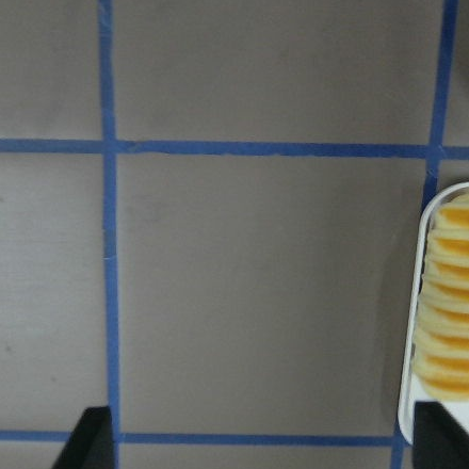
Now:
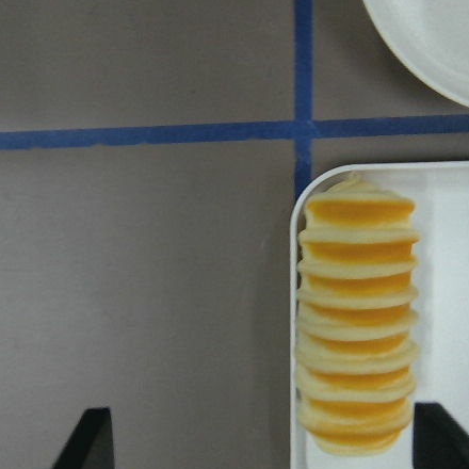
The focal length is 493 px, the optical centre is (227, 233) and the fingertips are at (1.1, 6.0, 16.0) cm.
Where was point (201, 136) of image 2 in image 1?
[356, 153]
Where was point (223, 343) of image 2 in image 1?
[354, 312]
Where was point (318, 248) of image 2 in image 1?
[448, 244]
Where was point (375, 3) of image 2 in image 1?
out of view
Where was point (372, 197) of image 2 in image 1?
out of view
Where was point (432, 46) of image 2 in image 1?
out of view
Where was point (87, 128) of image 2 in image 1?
[270, 142]
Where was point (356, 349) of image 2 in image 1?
out of view
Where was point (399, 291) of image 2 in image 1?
out of view
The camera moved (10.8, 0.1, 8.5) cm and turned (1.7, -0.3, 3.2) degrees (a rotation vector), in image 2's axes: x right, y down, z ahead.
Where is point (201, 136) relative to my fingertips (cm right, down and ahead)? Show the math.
Match in image 1: (356, 153)
Lens distortion: small
With the camera's turn undone = (356, 153) rotated by (-1.7, 0.3, -3.2) degrees = (354, 161)
Shift in x = 354 - 201 = 153 px
Pixels from centre = 354 - 227 = 127 px
Depth = (focal length * move right - pixels from centre * move ahead) / shift = (493 * 10.8 - 127 * 8.5) / 153 = (5324.4 - 1079.5) / 153 = 4244.9 / 153 = 27.7 cm
Right of the camera = (x - centre x) * depth / focal length = (201 - 227) * 27.7 / 493 = -1.5 cm
Down from the camera = (y - centre y) * depth / focal length = (136 - 233) * 27.7 / 493 = -5.5 cm
From the fingertips = (right, down, depth) - fingertips = (-1.5, -5.5, 27.7) - (1.1, 6.0, 16.0) = (-2.6, -11.5, 11.7) cm
Is that point where the fingertips would close? no
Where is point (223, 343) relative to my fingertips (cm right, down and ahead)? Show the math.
Match in image 1: (354, 312)
Lens distortion: small
With the camera's turn undone = (354, 312) rotated by (-1.7, 0.3, -3.2) degrees = (362, 320)
Shift in x = 362 - 223 = 139 px
Pixels from centre = 362 - 227 = 135 px
Depth = (focal length * move right - pixels from centre * move ahead) / shift = (493 * 10.8 - 135 * 8.5) / 139 = (5324.4 - 1147.5) / 139 = 4176.9 / 139 = 30.0 cm
Right of the camera = (x - centre x) * depth / focal length = (223 - 227) * 30.0 / 493 = -0.2 cm
Down from the camera = (y - centre y) * depth / focal length = (343 - 233) * 30.0 / 493 = 6.7 cm
From the fingertips = (right, down, depth) - fingertips = (-0.2, 6.7, 30.0) - (1.1, 6.0, 16.0) = (-1.3, 0.7, 14.0) cm
Is that point where the fingertips would close? no
